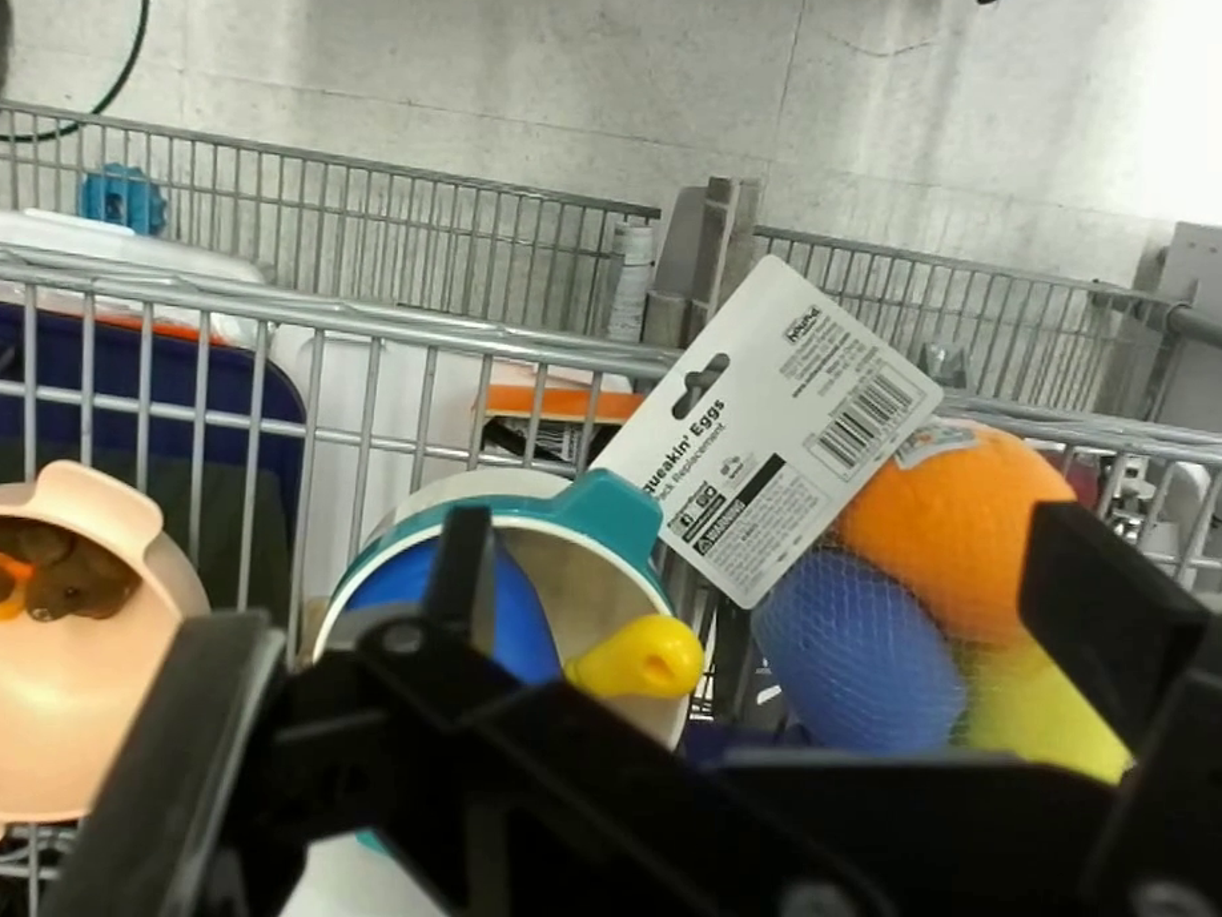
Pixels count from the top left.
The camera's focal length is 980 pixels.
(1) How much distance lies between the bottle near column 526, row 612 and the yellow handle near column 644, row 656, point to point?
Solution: about 0.042 metres
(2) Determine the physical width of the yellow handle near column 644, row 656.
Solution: about 0.026 metres
